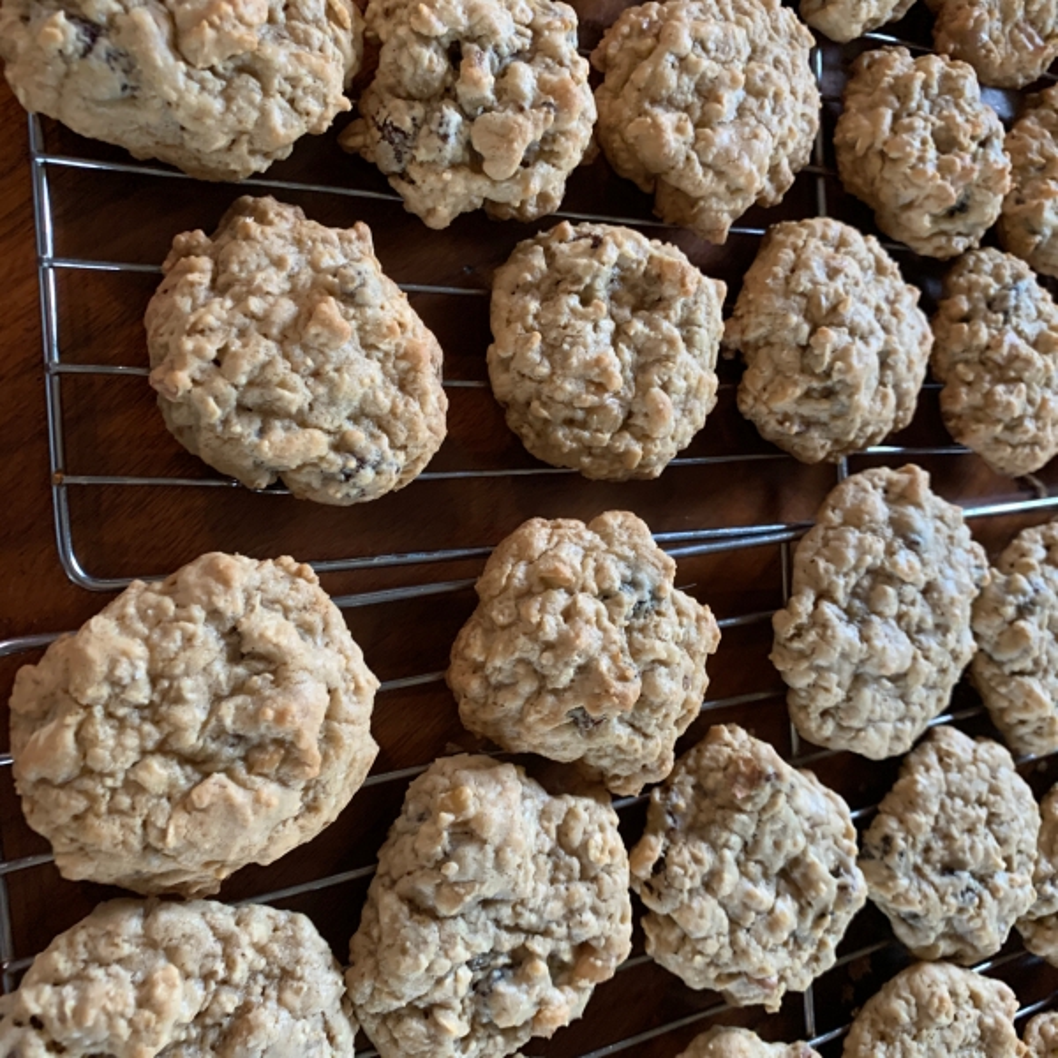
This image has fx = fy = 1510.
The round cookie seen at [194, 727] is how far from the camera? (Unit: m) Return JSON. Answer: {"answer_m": 0.291}
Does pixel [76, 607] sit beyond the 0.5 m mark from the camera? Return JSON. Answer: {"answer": false}
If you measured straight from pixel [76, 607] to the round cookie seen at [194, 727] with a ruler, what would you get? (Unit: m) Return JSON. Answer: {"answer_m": 0.041}
